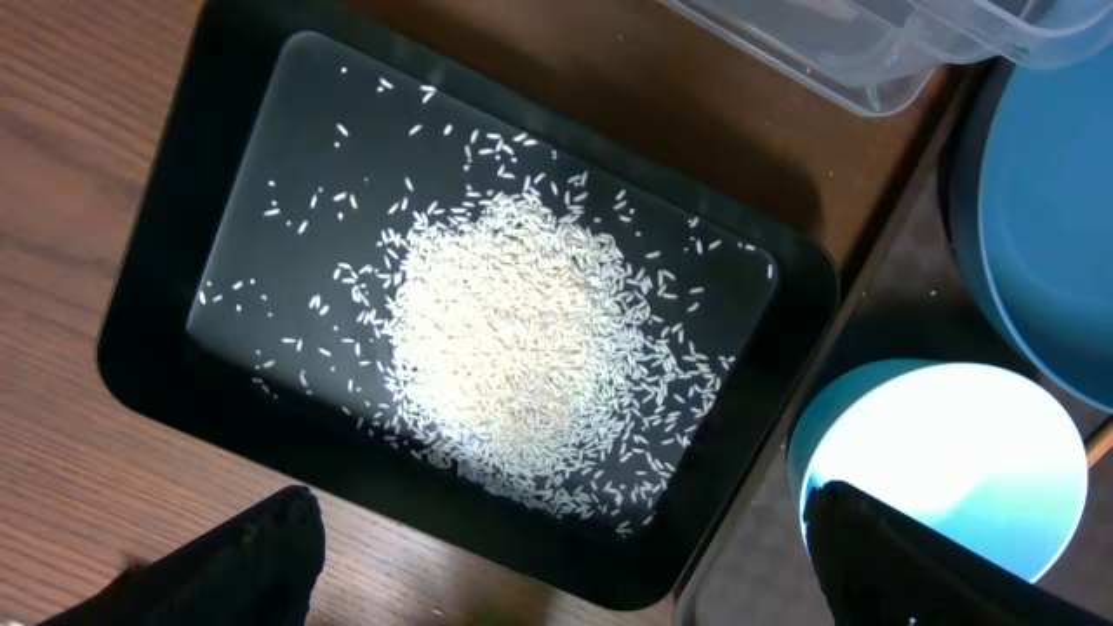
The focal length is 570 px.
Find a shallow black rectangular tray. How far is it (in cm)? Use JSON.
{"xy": [183, 388], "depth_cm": 26.1}
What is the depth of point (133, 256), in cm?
22.6
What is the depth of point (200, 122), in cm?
22.5
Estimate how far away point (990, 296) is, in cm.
22.0
